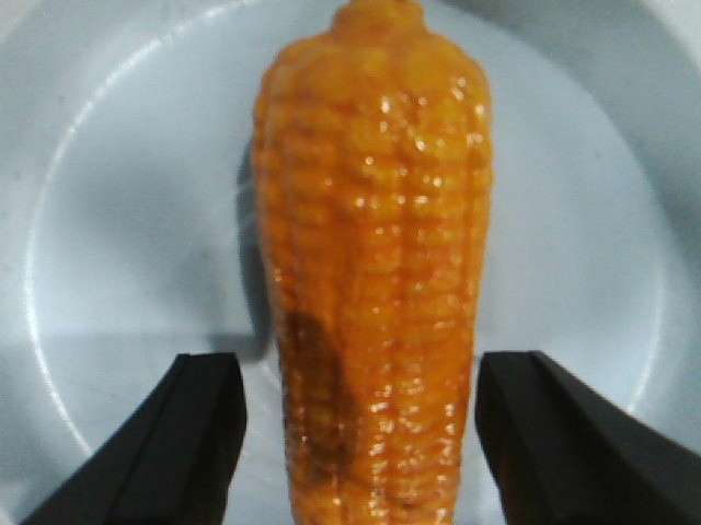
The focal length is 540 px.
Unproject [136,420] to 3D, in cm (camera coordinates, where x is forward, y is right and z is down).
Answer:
(9.1, -3.5, 2.8)

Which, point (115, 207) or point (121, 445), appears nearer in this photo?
point (121, 445)

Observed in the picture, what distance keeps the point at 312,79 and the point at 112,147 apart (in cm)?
6.0

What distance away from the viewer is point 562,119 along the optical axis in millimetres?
122

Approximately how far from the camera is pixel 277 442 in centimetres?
14.7

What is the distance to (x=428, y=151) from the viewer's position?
87 millimetres

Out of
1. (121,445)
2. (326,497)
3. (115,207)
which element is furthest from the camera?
(115,207)

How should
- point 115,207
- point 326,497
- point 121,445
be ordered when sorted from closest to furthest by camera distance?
point 121,445 < point 326,497 < point 115,207

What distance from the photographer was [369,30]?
0.303 ft

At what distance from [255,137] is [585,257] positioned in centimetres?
8.4

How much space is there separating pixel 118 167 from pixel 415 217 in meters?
0.07

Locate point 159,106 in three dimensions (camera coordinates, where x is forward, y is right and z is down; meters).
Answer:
(0.122, -0.042, -0.032)

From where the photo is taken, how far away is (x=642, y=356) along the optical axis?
0.459 ft

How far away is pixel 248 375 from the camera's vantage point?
141 mm

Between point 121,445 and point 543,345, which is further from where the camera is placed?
point 543,345

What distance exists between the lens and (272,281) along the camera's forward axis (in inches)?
4.10

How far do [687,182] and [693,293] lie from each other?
0.092 feet

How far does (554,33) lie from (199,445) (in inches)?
4.20

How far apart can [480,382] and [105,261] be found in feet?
0.30

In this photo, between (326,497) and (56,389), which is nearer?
(326,497)

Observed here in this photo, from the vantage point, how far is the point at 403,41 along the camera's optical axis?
3.54 inches

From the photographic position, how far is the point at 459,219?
0.303 feet

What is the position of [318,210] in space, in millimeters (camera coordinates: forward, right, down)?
(92, -5, -7)
